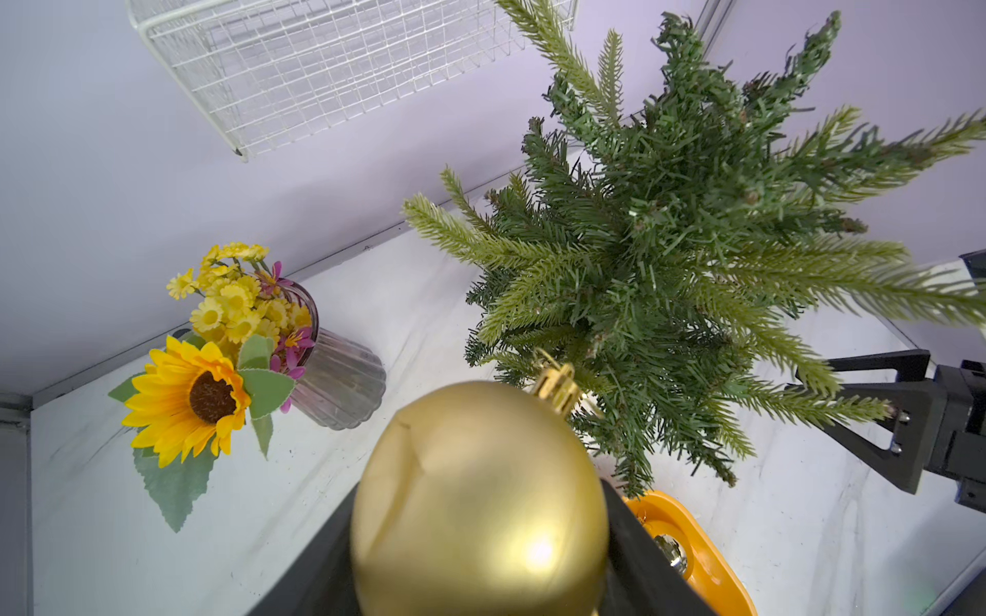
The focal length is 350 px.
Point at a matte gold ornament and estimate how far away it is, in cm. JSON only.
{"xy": [491, 561], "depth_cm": 6.0}
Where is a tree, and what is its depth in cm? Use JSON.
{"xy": [628, 268], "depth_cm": 20.5}
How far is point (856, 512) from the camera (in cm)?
41.1
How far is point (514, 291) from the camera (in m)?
0.201
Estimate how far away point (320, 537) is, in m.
0.072
